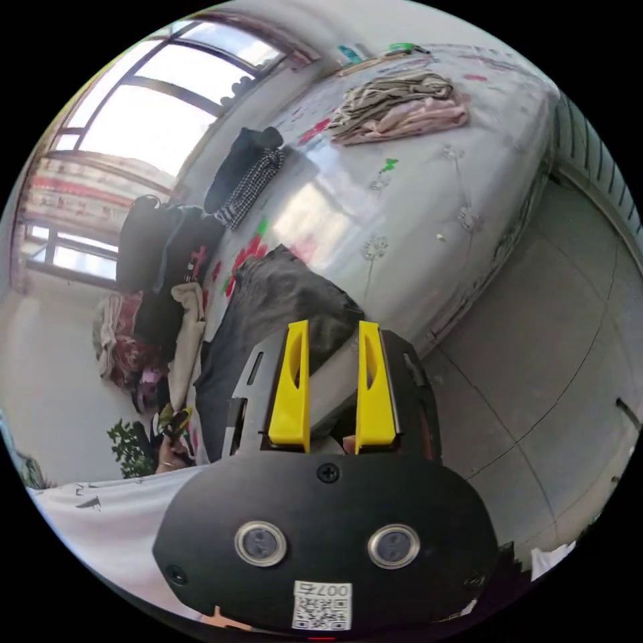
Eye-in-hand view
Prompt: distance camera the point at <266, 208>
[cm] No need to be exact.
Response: Close to 44 centimeters.

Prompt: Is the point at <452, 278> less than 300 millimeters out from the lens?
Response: yes

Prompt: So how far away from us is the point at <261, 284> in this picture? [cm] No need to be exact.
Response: 32 centimeters.

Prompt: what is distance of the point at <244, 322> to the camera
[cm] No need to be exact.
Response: 37 centimeters or so.

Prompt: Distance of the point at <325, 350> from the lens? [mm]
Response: About 218 millimeters from the camera.

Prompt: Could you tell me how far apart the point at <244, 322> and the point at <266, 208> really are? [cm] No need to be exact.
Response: ~32 centimeters

